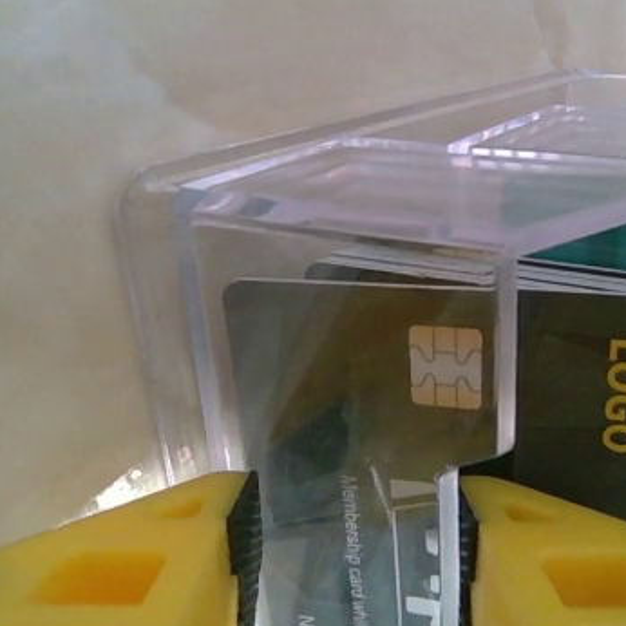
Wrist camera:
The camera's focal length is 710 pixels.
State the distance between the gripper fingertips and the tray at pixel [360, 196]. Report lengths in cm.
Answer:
4.2 cm
